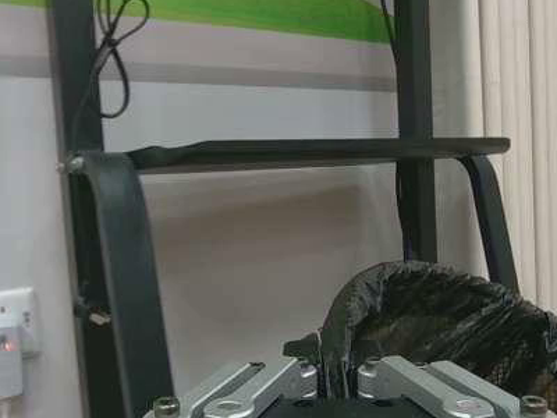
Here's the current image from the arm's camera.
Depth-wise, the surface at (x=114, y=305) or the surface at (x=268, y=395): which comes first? The surface at (x=268, y=395).
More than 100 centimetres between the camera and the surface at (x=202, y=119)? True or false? False.
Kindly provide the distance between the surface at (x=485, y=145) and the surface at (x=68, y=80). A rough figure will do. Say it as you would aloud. Forty-nine centimetres.
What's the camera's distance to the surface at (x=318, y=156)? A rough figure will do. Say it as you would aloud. Fifty-five centimetres.
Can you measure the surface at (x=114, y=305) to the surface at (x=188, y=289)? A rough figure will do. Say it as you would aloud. Thirty-two centimetres.
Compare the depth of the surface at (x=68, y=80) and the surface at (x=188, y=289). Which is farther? The surface at (x=188, y=289).
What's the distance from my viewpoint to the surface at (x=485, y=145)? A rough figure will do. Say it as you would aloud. Sixty-nine centimetres.
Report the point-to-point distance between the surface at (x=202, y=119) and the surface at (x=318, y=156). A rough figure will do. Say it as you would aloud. Thirty-one centimetres.
